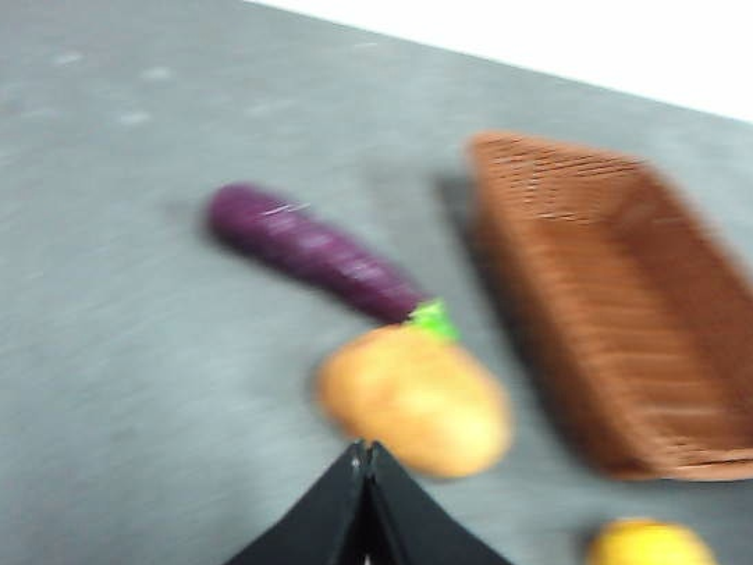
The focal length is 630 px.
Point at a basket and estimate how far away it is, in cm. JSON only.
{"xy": [633, 327], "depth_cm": 47.3}
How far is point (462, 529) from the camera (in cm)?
9.3
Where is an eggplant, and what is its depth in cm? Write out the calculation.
Location: (315, 253)
Edge pixels: (211, 200), (419, 303)
Apparent size = √((419 − 211)² + (303 − 200)²) = 232 px
Actual size ≈ 13.8 cm
Distance from the camera = focal length × actual size ÷ apparent size = 630 × 13.8 ÷ 232 = 37.5 cm
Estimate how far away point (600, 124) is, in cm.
76.0
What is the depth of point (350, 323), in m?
0.381
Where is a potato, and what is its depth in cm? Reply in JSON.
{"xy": [418, 401], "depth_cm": 28.2}
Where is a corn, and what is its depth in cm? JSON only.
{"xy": [654, 555], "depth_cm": 29.0}
